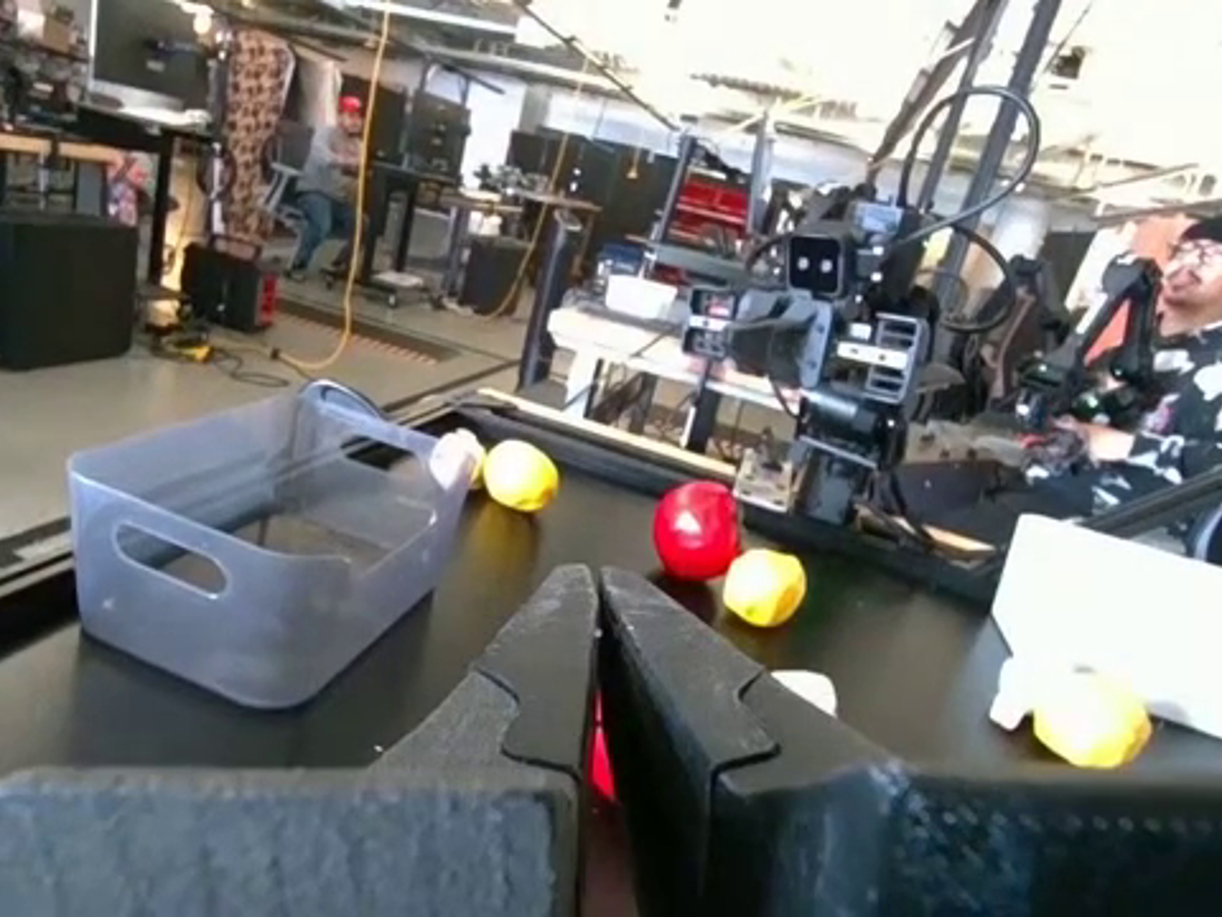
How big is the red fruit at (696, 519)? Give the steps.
Actual size ≈ 6.7 cm
Endpoints: (696, 482), (696, 579)
Size in pixels = 579 - 482 = 97 px
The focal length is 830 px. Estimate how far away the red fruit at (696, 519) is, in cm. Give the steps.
Depth = focal length × actual size / size in pixels = 830 × 6.7 / 97 = 57.3 cm
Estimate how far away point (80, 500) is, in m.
0.345
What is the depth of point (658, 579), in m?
0.568
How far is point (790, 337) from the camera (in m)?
0.569
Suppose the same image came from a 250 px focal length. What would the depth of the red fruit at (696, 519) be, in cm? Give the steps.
Depth = focal length × actual size / size in pixels = 250 × 6.7 / 97 = 17.3 cm
